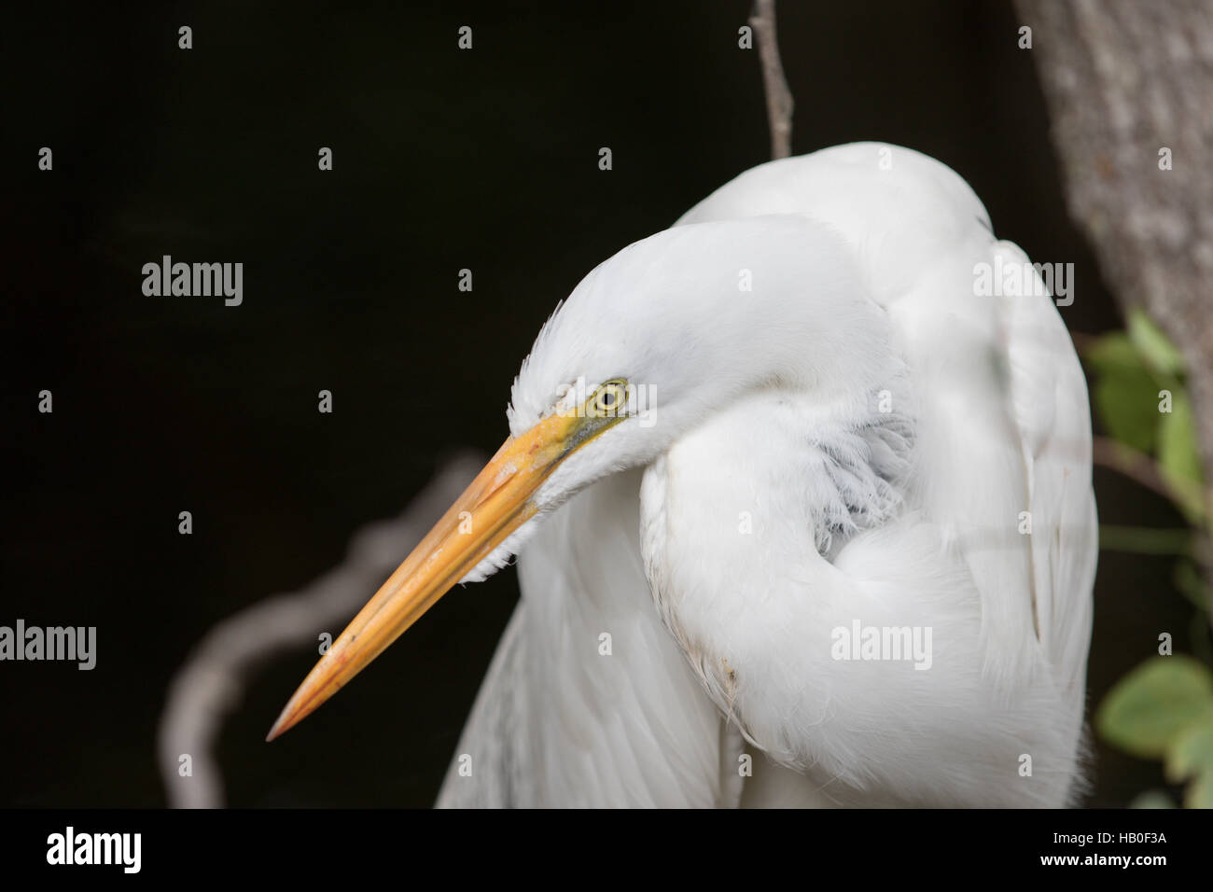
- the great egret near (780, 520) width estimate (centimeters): 20.7
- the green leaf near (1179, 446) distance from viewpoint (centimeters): 48.9
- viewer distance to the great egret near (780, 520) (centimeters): 38.0
